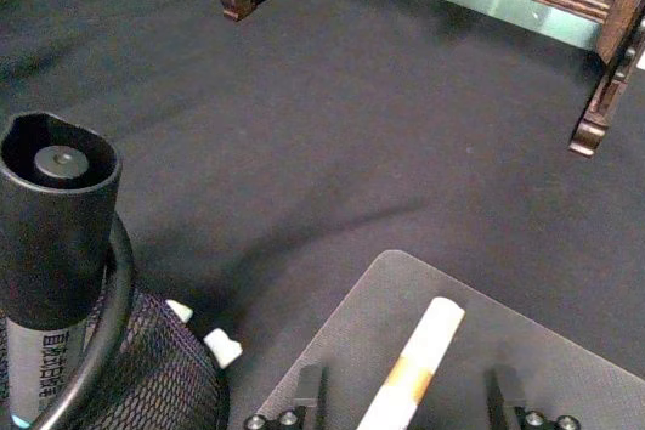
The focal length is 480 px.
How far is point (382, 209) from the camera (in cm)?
23.9
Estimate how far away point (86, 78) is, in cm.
29.2
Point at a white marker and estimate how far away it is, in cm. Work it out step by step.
Pixel: (384, 424)
Opposite edges: (379, 391), (415, 412)
Size in pixels = sqrt((415 - 379)^2 + (412 - 391)^2) = 42 px
True size: about 1.5 cm
Depth = focal length * true size / size in pixels = 480 * 1.5 / 42 = 17.1 cm
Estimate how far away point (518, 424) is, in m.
0.14
